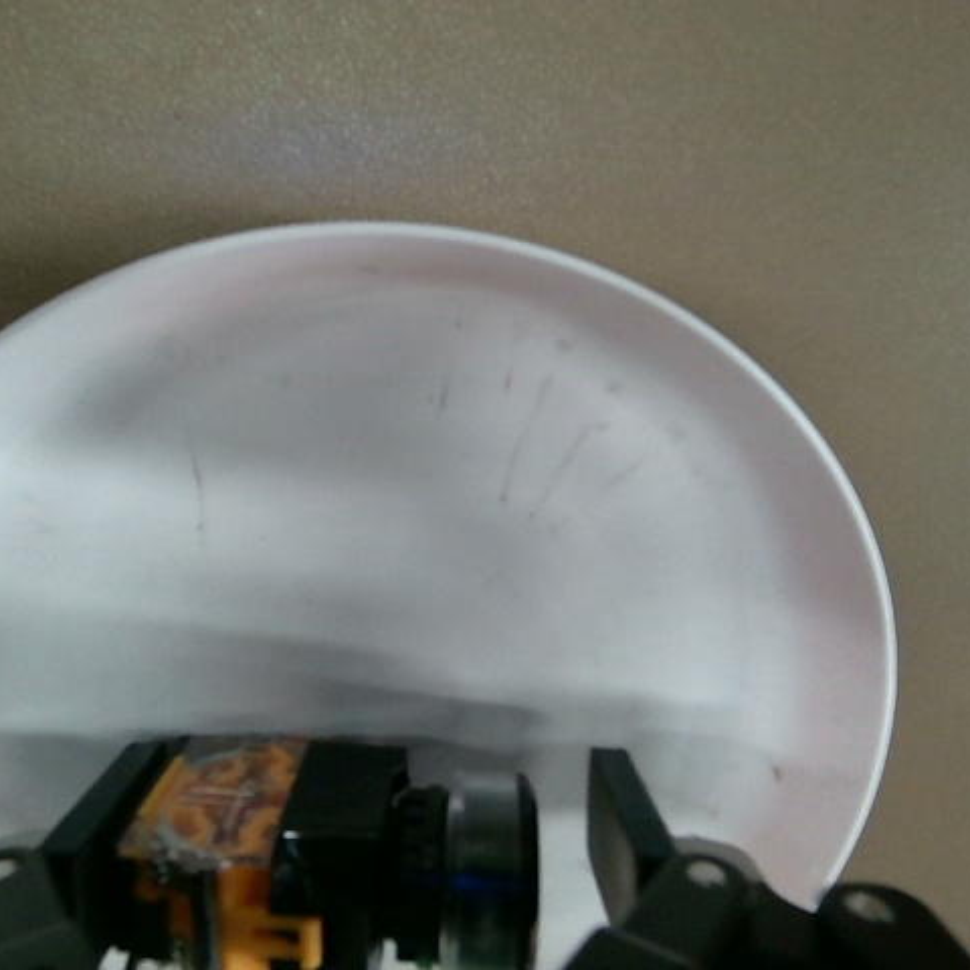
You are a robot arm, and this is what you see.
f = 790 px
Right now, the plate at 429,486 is 7 cm from the gripper tips.
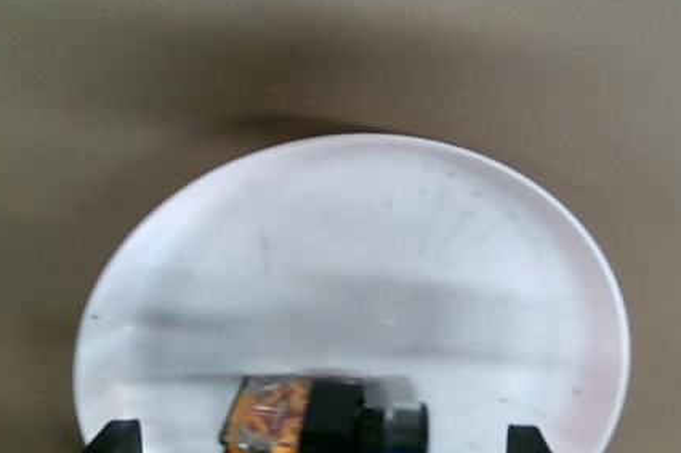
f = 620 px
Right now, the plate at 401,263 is 7 cm from the gripper tips.
